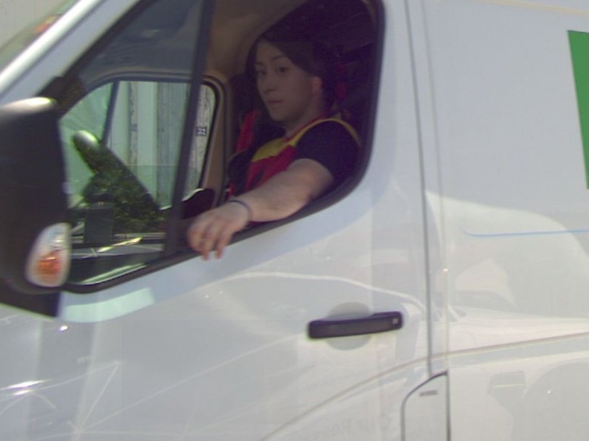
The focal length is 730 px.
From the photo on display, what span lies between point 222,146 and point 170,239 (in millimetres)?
298

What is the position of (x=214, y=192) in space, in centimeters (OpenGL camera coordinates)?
(-18, 6, -171)

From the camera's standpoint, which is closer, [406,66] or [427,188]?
[427,188]

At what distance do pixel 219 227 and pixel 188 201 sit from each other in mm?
132

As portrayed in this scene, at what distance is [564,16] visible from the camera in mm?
2257

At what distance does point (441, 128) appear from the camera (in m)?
2.45

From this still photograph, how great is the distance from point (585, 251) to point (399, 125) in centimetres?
76

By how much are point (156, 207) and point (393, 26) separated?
3.31 feet

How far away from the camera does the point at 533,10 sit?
7.24 ft

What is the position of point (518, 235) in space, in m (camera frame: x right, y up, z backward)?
(0.65, -0.04, -2.07)

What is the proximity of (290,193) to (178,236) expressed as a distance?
1.15ft

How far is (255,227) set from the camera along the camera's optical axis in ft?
5.03

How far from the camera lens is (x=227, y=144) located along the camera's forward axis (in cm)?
159

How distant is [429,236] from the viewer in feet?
6.64

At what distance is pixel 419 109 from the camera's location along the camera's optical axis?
8.08 feet

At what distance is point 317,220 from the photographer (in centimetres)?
196

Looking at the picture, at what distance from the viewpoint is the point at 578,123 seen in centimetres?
221

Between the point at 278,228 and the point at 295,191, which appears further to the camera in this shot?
the point at 278,228

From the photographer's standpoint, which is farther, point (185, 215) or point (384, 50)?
point (384, 50)

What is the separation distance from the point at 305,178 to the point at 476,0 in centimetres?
82

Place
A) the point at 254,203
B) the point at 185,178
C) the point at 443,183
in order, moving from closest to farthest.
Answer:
the point at 254,203, the point at 185,178, the point at 443,183

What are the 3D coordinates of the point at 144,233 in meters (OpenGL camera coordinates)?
(-0.34, -0.03, -1.79)

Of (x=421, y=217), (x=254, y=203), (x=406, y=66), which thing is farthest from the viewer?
(x=406, y=66)
